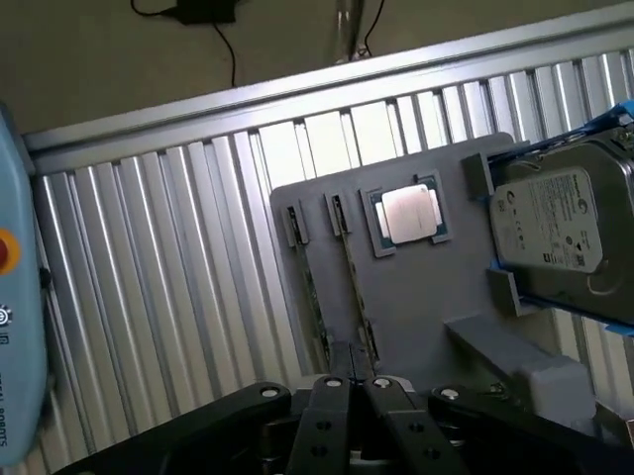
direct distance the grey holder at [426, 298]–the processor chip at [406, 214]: 2.9 inches
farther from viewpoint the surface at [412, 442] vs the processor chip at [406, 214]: the processor chip at [406, 214]
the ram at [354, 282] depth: 12.6 inches
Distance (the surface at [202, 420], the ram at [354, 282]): 9.4 inches
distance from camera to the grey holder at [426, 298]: 12.8 inches
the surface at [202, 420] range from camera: 3.5 inches
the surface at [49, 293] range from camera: 13.1 inches
